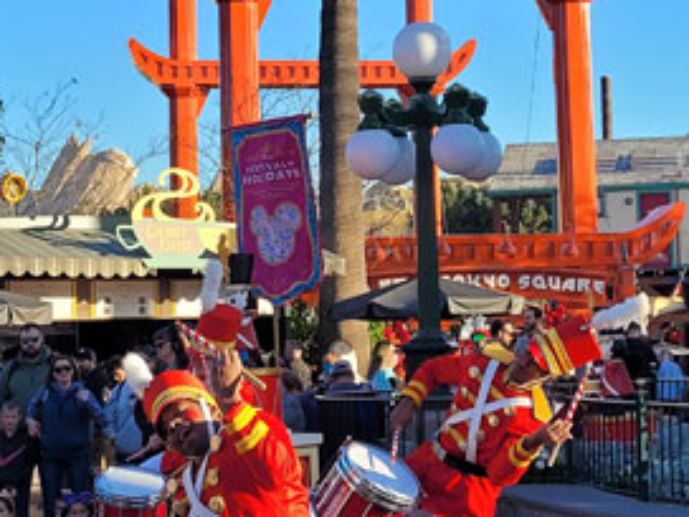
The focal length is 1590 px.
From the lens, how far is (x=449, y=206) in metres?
74.3

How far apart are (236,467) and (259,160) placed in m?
9.37

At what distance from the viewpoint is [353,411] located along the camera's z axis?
1366 centimetres

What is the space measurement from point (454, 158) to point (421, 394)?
472 centimetres

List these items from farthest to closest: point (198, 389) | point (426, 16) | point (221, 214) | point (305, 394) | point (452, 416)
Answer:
point (426, 16) → point (221, 214) → point (305, 394) → point (452, 416) → point (198, 389)

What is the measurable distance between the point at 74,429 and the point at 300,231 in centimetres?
269

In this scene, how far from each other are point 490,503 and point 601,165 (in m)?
70.2

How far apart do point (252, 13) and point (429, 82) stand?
22716 mm

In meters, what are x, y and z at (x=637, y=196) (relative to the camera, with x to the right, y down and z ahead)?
(12.93, -2.74, 70.61)

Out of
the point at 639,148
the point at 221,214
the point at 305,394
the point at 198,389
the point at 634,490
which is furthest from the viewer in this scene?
the point at 639,148

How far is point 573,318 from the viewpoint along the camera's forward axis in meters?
7.28

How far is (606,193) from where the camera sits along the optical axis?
71.2 m

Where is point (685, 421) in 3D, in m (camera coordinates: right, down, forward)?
(2.22, 1.07, 10.41)

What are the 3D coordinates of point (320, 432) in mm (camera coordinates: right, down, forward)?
(-212, 1525, 13949)

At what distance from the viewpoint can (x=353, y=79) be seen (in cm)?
2051

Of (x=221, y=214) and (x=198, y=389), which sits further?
(x=221, y=214)

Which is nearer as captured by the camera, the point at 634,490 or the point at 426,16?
the point at 634,490

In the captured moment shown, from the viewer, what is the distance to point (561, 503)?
35.0 ft

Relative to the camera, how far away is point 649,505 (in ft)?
33.8

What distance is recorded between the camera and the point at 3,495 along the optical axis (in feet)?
40.2

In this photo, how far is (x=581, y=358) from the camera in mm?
7095

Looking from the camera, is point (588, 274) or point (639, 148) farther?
point (639, 148)

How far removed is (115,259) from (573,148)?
1625cm
